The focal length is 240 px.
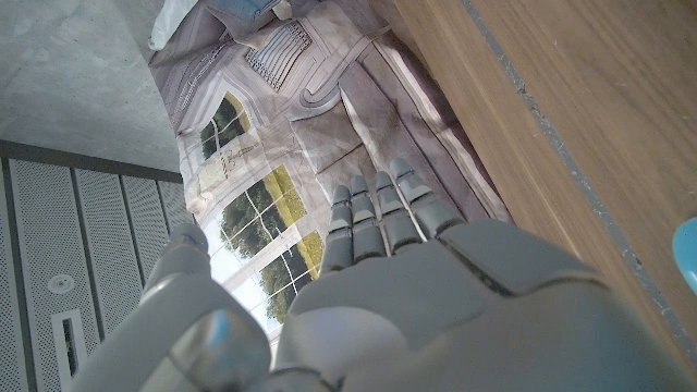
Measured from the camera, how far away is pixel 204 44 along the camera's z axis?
882 millimetres

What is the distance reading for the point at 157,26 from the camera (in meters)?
0.839

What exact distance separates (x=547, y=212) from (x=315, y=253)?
1.502 feet

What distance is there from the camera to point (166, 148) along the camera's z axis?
142.2cm

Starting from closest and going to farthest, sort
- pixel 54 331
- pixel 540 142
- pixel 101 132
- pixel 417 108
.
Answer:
pixel 540 142, pixel 417 108, pixel 54 331, pixel 101 132

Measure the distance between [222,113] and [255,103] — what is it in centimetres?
14.0

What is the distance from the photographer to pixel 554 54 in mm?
226

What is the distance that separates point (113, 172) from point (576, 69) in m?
1.802

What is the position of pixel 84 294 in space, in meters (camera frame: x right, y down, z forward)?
(-1.091, 0.356, 1.021)

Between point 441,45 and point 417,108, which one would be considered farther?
point 417,108

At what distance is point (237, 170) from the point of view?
0.689 m

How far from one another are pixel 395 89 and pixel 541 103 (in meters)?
0.409

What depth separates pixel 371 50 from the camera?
2.022 feet

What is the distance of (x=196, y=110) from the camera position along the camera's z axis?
2.753 feet

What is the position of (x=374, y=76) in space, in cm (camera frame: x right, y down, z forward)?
(8.1, -30.5, 63.9)

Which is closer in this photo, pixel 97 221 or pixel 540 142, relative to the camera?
pixel 540 142

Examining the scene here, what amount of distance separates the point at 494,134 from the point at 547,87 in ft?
0.568

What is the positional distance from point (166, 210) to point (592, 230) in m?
1.815

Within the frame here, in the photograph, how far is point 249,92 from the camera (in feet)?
2.546

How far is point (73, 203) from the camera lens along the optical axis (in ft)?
3.612

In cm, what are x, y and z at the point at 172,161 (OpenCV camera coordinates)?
(-109.2, -24.1, 155.1)

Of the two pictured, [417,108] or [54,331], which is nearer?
[417,108]

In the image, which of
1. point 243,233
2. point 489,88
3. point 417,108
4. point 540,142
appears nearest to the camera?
point 540,142
